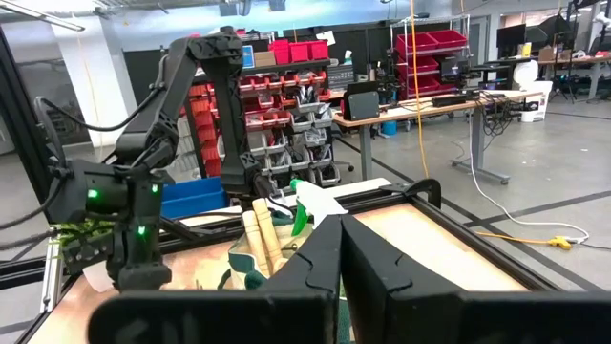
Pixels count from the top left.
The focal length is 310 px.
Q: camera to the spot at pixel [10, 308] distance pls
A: approximately 54.8 cm
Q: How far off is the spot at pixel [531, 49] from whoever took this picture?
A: approximately 477.3 cm
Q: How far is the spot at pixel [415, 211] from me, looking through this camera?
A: approximately 69.3 cm
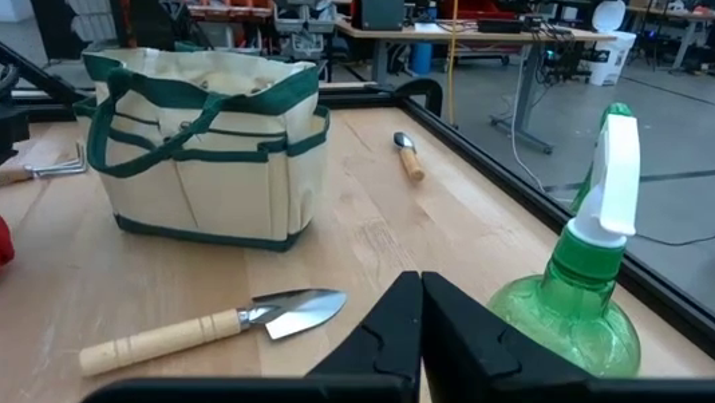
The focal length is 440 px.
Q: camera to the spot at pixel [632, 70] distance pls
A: approximately 540.3 cm
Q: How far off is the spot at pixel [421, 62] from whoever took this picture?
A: approximately 426.1 cm
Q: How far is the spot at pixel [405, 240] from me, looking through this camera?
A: approximately 40.7 cm
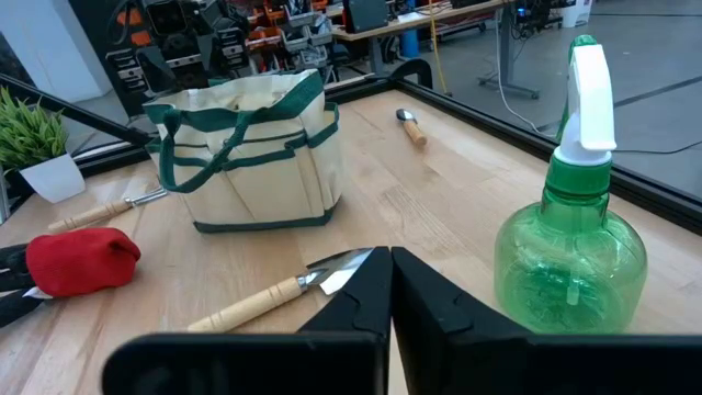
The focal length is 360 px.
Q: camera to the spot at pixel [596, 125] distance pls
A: approximately 17.1 cm
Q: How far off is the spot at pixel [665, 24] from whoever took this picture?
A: approximately 378.5 cm
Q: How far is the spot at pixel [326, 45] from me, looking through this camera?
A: approximately 218.7 cm
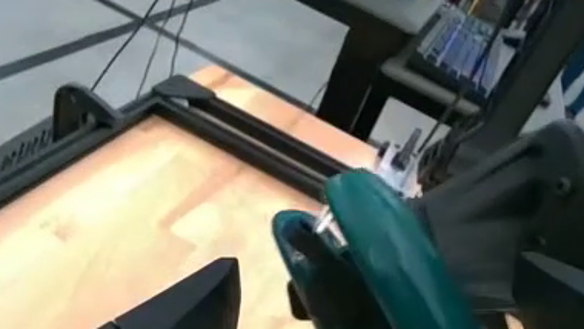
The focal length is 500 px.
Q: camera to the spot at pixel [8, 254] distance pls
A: approximately 41.7 cm
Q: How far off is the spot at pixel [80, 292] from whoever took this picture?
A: approximately 41.0 cm
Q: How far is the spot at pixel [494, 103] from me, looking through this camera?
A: approximately 49.4 cm
